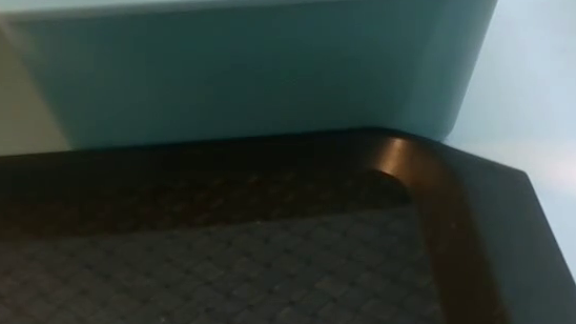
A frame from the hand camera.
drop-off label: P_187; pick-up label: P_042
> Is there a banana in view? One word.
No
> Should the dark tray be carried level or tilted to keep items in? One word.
Level
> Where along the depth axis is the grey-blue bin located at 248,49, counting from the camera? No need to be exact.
37 centimeters
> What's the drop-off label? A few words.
It's P_187
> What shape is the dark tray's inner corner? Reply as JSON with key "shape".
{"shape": "rounded"}
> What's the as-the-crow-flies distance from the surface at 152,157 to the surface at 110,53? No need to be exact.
5 centimeters
